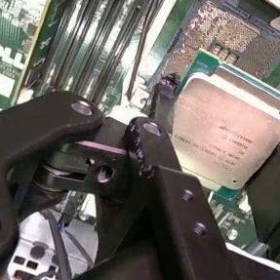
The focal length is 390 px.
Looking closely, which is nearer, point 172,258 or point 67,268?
point 172,258

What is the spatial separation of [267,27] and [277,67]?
2.3 cm

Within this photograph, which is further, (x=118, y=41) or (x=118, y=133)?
(x=118, y=41)

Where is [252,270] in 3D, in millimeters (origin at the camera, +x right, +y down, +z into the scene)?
(25, 29, 83)

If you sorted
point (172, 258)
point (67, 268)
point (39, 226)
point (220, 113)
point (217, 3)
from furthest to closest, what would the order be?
point (39, 226) → point (67, 268) → point (217, 3) → point (220, 113) → point (172, 258)

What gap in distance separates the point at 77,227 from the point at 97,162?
0.195m

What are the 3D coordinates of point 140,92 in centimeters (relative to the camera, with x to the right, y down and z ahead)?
(0.1, -2.5, 20.4)

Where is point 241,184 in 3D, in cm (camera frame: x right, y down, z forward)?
(4.2, 1.8, 15.4)

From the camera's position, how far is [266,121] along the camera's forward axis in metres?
0.138

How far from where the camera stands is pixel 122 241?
9.6cm

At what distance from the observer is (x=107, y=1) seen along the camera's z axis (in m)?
0.185

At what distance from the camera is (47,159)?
10.2 centimetres

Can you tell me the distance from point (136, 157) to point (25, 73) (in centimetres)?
9.6

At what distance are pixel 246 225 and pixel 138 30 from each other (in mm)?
147

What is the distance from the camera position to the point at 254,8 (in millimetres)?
177

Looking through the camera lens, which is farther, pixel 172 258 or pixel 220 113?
pixel 220 113

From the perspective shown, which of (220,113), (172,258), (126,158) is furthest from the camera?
(220,113)

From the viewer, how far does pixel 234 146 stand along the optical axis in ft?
0.474

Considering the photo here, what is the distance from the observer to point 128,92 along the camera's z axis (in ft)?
0.676

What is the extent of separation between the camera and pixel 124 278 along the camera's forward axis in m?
0.069

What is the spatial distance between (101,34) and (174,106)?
75 millimetres

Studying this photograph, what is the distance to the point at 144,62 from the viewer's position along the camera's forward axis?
198 mm

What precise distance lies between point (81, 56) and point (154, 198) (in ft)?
0.431
